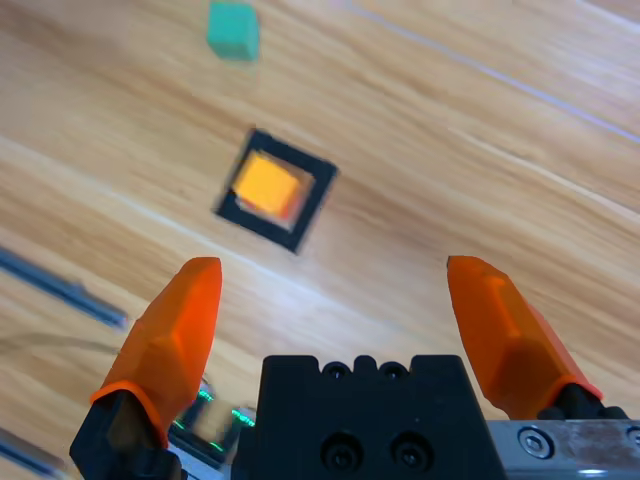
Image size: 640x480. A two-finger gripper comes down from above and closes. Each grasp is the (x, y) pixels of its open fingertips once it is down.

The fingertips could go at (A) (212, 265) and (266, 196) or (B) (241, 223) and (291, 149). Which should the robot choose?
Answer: B

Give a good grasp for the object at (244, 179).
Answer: [[241, 171], [300, 207]]

